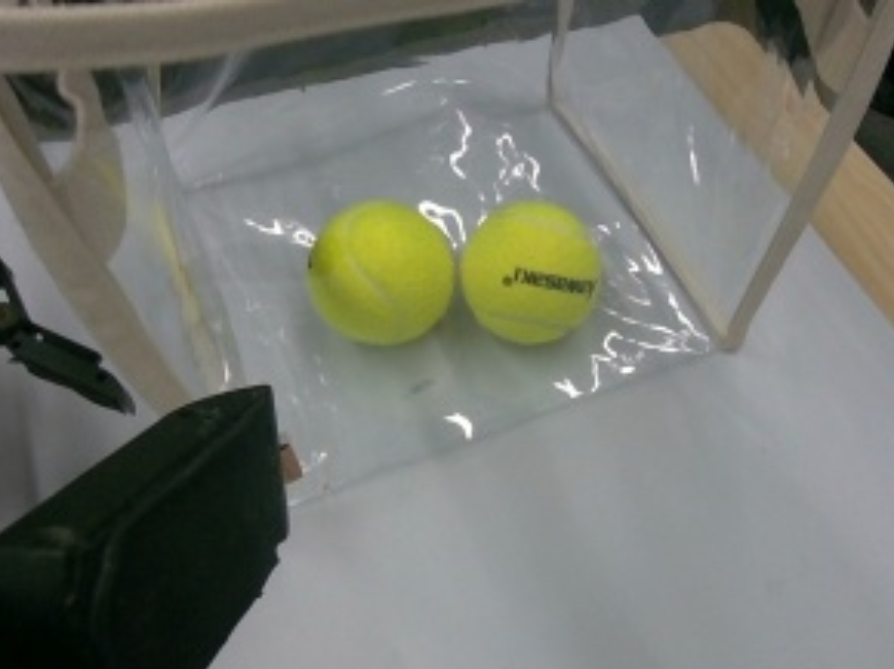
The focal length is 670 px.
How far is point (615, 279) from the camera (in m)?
0.37
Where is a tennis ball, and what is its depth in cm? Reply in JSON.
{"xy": [380, 272], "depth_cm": 28.5}
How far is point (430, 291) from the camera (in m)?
0.30
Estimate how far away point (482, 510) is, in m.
0.30
